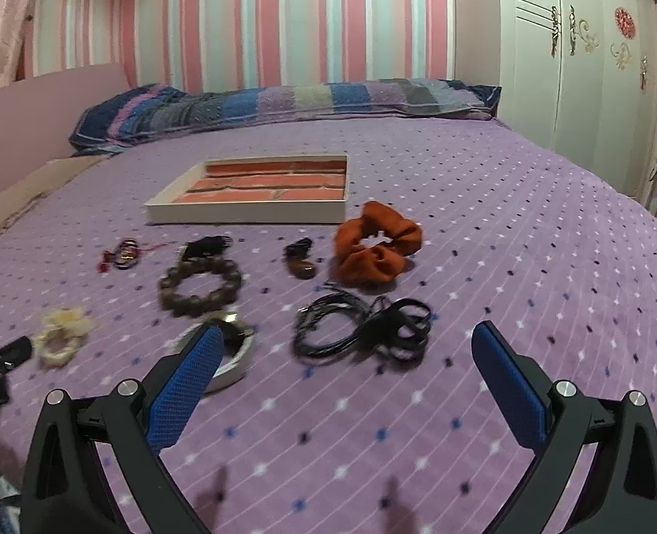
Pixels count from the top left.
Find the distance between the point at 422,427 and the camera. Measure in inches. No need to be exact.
7
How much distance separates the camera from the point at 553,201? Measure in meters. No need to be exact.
0.44
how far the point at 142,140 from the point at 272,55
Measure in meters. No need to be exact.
0.94
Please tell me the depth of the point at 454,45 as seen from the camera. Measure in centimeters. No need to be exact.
138
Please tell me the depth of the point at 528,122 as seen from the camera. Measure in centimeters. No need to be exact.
112
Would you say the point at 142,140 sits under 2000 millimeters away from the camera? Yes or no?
Yes.
